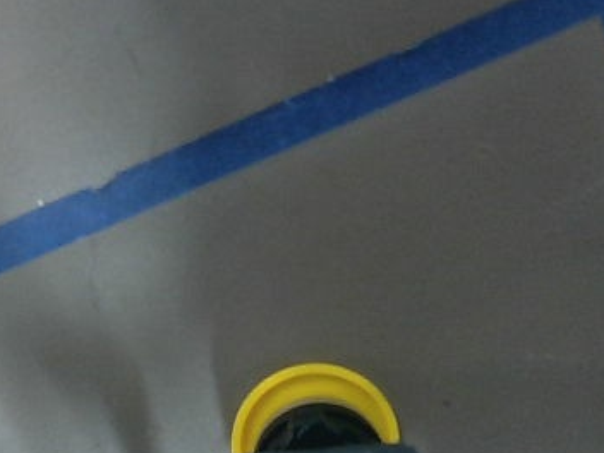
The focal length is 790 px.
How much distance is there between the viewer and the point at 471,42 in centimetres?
17.8

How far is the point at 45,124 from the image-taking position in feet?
0.565

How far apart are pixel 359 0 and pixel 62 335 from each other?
0.099 meters

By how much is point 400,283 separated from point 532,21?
63 millimetres

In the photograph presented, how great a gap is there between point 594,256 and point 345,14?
3.05 inches

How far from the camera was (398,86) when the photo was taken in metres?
0.177

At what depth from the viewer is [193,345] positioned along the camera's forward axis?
18.2 cm

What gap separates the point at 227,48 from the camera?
174 mm

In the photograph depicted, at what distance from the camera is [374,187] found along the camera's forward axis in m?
0.177

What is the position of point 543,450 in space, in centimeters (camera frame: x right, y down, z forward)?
(5.7, 5.3, 18.8)

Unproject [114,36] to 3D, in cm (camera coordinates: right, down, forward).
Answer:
(-4.0, -4.1, 17.2)

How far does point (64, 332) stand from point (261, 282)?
0.156ft

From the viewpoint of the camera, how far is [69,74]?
0.172 m

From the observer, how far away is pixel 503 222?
18.0cm

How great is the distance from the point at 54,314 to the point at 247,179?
0.055 metres

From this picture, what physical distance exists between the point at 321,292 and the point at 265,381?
0.025m

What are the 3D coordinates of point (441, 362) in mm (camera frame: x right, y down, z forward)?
(32, 32, 184)

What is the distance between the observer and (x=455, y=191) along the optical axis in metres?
0.178
